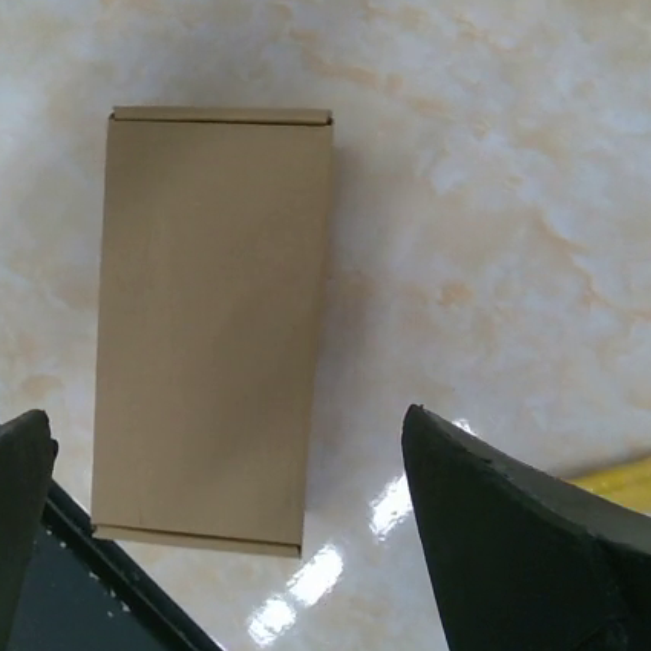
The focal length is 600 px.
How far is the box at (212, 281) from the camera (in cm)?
24.7
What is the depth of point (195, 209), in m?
0.244
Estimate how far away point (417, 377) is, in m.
0.288
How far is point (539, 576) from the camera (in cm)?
8.5
